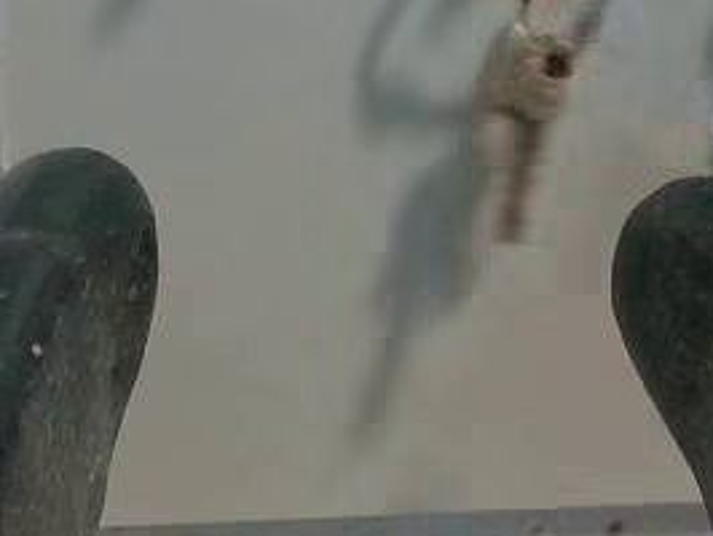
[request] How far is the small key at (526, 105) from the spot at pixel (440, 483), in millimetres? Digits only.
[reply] 95
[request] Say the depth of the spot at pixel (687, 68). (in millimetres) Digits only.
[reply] 238
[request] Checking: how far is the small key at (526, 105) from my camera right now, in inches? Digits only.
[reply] 9.2
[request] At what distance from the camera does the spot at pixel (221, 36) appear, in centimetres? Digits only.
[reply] 21.6
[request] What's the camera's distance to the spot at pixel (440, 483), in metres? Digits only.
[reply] 0.271
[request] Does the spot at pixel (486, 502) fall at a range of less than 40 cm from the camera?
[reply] Yep.
